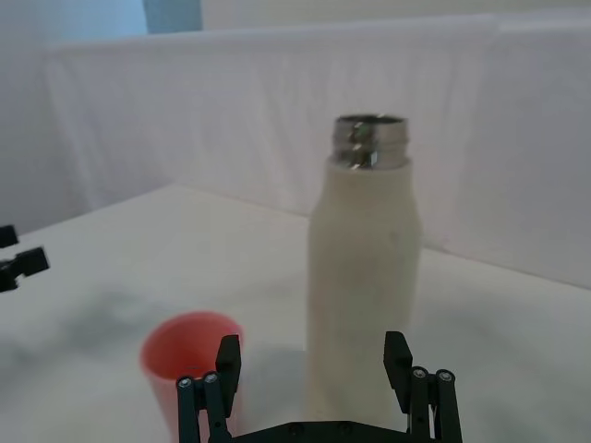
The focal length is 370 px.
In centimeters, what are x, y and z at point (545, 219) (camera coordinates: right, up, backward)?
(29.4, 1.0, -42.9)

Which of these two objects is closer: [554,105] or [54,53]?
[554,105]

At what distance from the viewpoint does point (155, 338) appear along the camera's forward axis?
0.25 meters

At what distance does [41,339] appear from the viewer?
369mm

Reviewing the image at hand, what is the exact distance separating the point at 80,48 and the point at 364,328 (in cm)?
92.1

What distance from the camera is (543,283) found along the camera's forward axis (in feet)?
1.47

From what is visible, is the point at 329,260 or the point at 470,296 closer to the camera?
the point at 329,260

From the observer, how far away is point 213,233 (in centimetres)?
59.8

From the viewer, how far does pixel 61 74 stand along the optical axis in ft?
2.94

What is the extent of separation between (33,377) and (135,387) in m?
0.10

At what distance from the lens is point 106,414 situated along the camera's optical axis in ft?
0.94

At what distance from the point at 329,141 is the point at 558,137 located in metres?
0.29

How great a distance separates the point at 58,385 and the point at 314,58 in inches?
19.29

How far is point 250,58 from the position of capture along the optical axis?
0.58m

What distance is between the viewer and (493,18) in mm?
392

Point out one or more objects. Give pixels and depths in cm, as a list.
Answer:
- cup lid (190, 365): 27.8 cm
- bottle (364, 285): 20.3 cm

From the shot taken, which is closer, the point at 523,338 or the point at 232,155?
the point at 523,338

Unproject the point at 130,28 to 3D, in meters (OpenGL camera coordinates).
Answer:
(-0.493, 0.587, -1.059)
